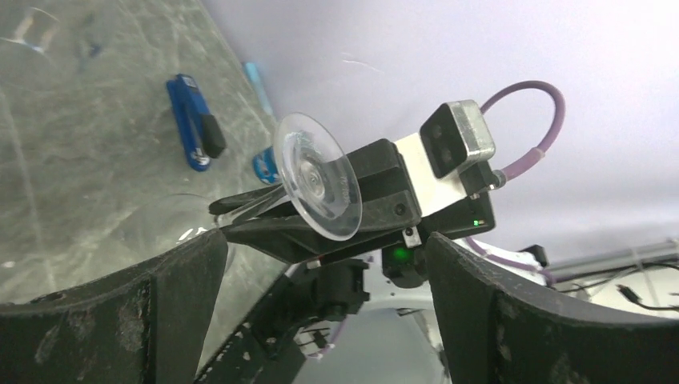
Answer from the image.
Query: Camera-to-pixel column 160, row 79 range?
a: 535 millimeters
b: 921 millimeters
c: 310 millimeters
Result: a
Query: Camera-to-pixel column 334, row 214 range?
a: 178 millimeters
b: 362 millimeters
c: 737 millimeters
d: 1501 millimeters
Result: a
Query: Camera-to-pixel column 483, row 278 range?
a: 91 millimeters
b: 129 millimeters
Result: a
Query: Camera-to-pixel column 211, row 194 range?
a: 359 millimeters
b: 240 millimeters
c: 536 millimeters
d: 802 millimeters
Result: c
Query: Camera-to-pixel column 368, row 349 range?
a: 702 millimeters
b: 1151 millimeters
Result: a
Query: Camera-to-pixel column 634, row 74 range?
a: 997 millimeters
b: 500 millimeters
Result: b
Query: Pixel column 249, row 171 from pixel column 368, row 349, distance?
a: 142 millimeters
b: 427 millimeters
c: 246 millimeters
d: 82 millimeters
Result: b
